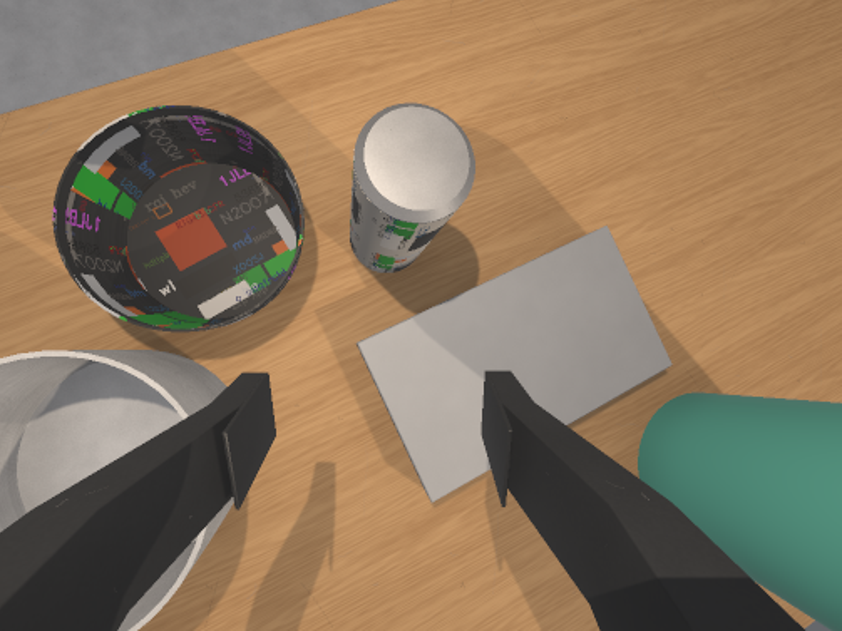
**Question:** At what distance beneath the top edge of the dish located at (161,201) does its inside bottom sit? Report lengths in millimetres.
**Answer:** 53 mm

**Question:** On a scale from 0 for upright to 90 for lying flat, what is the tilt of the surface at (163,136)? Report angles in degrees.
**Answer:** 9°

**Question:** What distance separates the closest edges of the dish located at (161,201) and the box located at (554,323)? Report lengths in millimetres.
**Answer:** 58 mm

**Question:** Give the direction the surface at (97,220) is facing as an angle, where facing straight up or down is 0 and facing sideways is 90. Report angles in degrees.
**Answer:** 79°

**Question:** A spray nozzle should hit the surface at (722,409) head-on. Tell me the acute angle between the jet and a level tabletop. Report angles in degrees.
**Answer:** 3°

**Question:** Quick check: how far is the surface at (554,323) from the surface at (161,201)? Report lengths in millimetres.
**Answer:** 285 mm

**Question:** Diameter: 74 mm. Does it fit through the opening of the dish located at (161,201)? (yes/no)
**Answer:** yes

